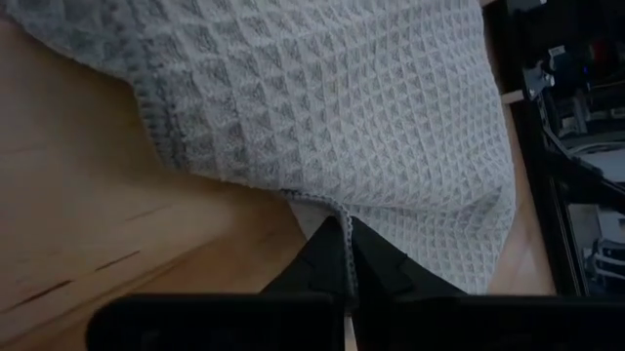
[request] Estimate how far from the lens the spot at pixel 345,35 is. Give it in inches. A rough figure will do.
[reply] Roughly 4 inches.
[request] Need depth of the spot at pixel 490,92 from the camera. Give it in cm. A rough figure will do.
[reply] Depth: 17 centimeters.
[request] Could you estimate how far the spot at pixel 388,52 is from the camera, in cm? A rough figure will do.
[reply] The camera is 13 centimeters from the spot at pixel 388,52.
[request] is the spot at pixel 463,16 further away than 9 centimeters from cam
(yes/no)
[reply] yes
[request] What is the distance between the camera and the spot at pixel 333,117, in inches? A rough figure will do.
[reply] It's about 4 inches away.
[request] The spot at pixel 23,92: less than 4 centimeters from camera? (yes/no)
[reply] no
